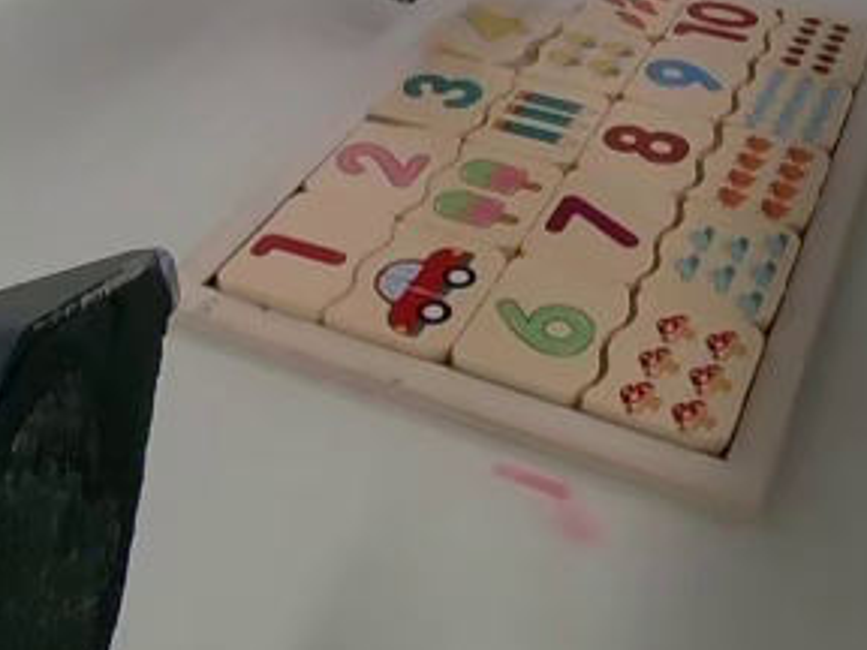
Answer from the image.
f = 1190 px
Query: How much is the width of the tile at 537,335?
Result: around 1 inch
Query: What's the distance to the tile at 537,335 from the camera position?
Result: around 9 inches
